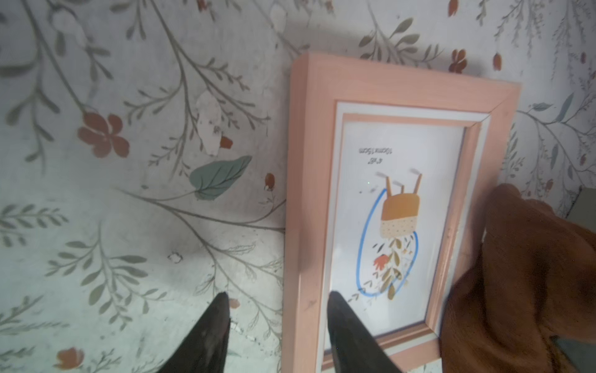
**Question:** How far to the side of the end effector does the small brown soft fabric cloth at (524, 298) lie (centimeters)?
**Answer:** Right by 13.6 centimeters

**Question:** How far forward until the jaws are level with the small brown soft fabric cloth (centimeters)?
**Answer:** ~1.5 centimeters

